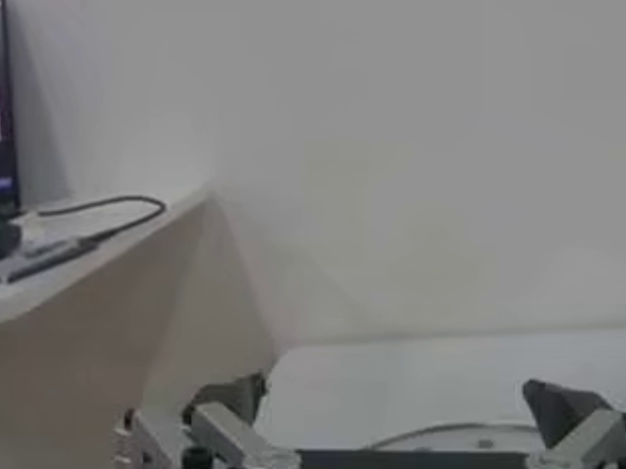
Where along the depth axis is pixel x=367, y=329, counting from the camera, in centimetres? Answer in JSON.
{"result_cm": 76.9}

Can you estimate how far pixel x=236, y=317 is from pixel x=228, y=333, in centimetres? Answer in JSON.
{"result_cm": 2.5}

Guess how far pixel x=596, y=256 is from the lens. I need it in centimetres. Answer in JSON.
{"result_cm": 67.6}

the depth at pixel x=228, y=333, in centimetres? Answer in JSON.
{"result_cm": 82.5}

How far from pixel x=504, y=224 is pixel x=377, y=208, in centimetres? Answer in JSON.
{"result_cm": 13.9}

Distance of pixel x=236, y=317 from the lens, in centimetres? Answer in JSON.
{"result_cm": 81.6}

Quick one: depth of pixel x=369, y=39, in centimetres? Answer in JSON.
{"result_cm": 69.0}

